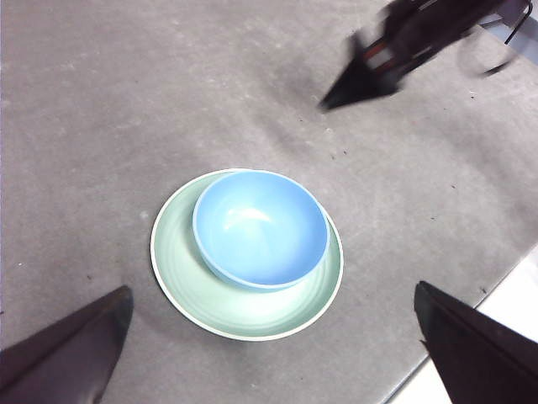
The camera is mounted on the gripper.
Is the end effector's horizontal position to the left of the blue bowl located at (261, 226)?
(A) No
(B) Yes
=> (A) No
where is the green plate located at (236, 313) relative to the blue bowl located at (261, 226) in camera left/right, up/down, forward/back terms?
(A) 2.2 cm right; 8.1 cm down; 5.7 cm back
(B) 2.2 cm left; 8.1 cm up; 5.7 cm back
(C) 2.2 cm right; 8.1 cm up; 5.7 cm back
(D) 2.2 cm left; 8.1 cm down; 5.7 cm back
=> (D) 2.2 cm left; 8.1 cm down; 5.7 cm back
